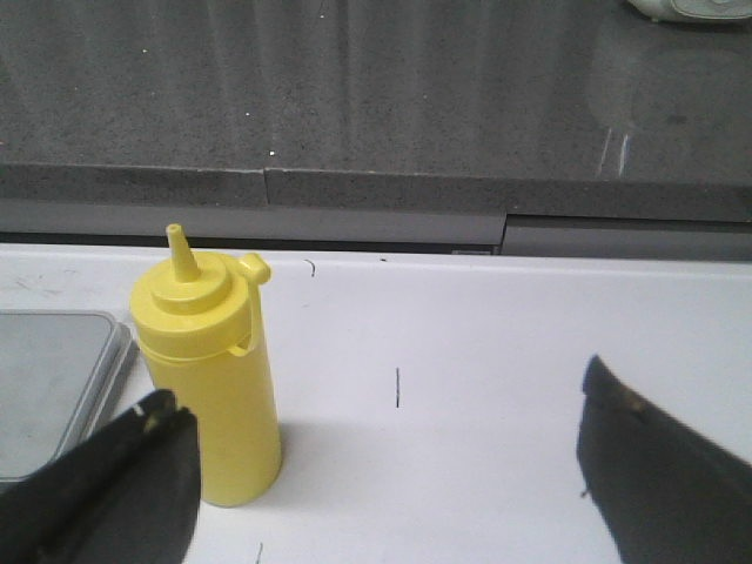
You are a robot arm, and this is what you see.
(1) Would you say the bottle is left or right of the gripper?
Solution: left
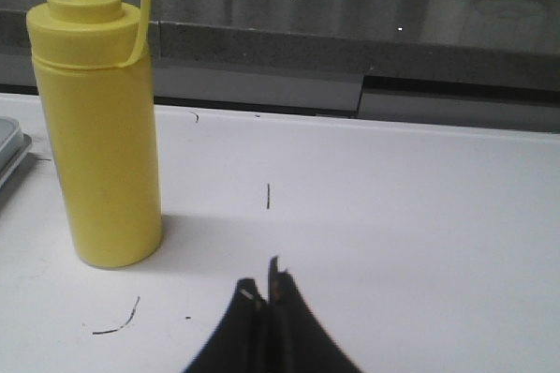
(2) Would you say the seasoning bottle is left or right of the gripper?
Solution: left
